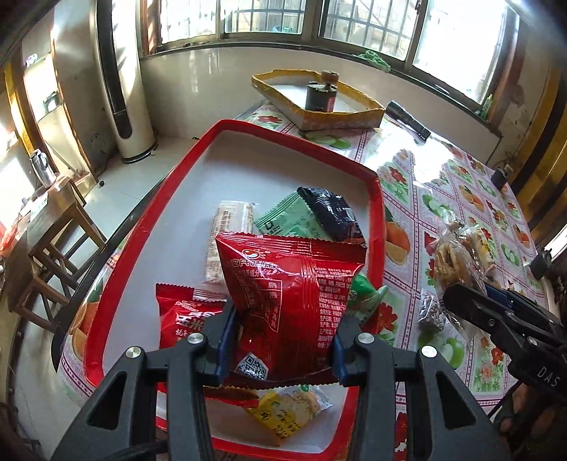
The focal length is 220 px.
**What's the depth of the black packet at (333, 213) in this frame in inches?**
7.0

**what is distance of the green packet at (287, 220) to the camera
(in inches)**
7.6

**Checking: how far is the yellow cracker packet at (287, 413) from my camera right now in inches?**
4.7

**From this vantage point, how far off is the surface at (415, 76) in inches?**
32.4

**Say which is nearer to the lens: the surface at (258, 115) or the red snack packet at (287, 301).**
red snack packet at (287, 301)

**How far would I have to move to get from the yellow cracker packet at (287, 413) to the red-rimmed tray at (248, 129) in a straight line in inches?**
11.0

